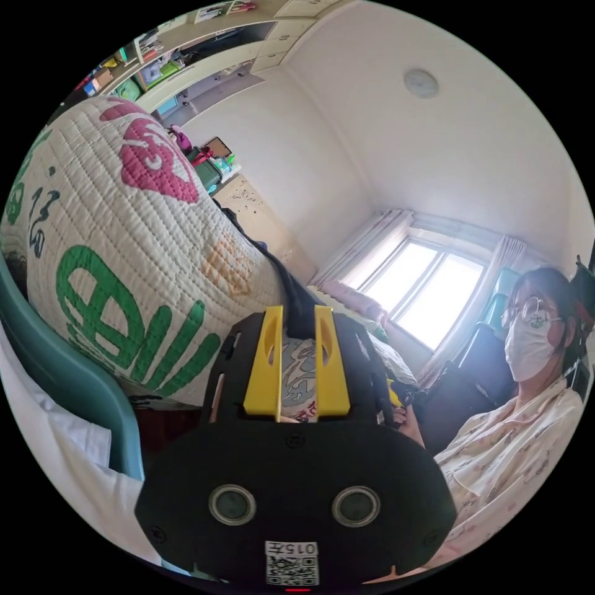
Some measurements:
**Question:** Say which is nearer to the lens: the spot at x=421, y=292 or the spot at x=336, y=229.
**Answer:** the spot at x=421, y=292

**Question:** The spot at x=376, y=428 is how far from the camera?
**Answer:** about 0.05 m

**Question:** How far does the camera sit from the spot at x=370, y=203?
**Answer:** about 3.68 m

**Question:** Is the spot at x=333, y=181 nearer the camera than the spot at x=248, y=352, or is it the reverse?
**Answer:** the spot at x=248, y=352

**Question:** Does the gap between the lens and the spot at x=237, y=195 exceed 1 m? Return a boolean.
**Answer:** true

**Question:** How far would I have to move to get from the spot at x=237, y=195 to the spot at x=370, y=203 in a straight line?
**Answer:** about 3.09 m

